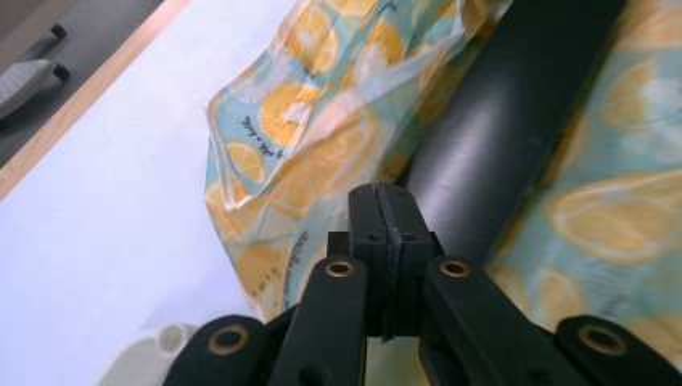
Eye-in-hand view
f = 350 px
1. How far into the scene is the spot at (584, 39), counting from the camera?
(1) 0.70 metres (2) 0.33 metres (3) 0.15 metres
(3) 0.15 metres
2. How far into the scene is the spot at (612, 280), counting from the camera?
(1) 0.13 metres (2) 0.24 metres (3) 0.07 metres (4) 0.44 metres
(1) 0.13 metres
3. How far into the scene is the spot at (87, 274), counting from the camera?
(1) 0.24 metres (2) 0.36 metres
(1) 0.24 metres
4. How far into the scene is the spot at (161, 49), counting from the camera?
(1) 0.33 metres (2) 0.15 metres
(1) 0.33 metres
